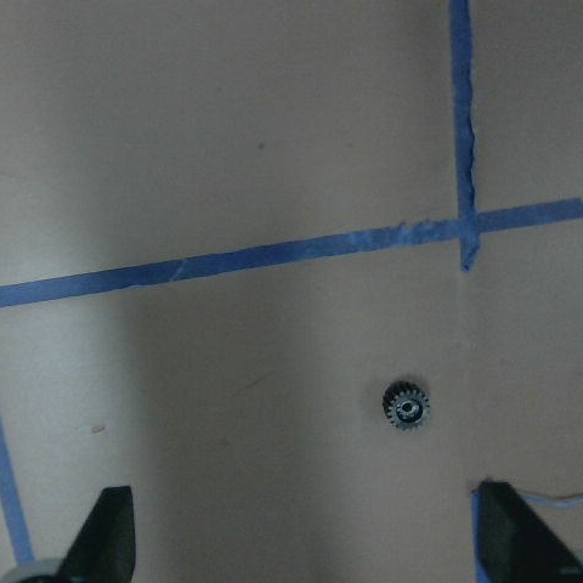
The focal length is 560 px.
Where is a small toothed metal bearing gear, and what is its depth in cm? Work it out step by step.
Position in the image: (405, 401)
Edges: (388, 387), (423, 422)
Apparent size = √((423 - 388)² + (422 - 387)²) = 49 px
True size ≈ 2.5 cm
Depth = focal length · true size / apparent size = 560 · 2.5 / 49 = 28.6 cm
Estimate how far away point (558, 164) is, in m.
0.26
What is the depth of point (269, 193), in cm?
26.2
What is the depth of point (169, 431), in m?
0.29
